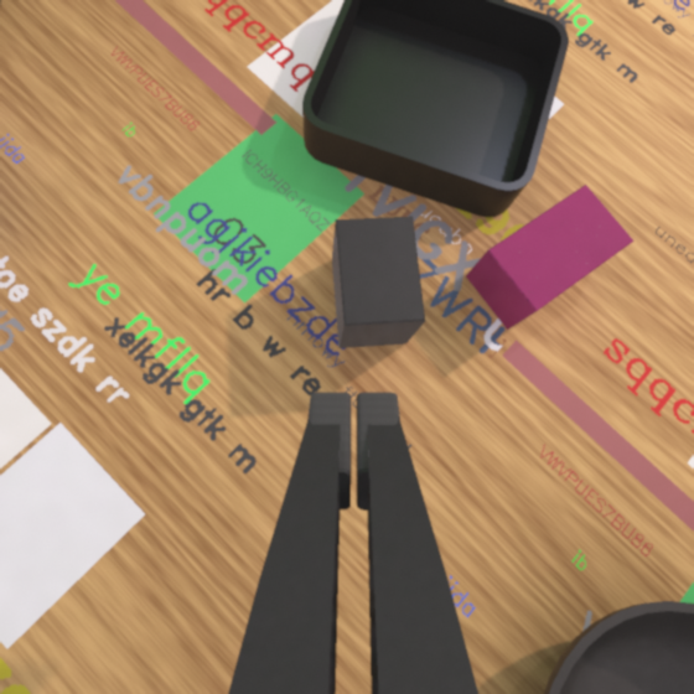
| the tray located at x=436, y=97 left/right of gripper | right |
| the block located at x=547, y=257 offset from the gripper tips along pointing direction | 3.5 inches |
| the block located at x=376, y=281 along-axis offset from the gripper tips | 2.7 inches |
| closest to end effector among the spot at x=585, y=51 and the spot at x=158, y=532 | the spot at x=158, y=532 |
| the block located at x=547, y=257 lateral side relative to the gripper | right |
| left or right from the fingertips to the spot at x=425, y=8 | right |
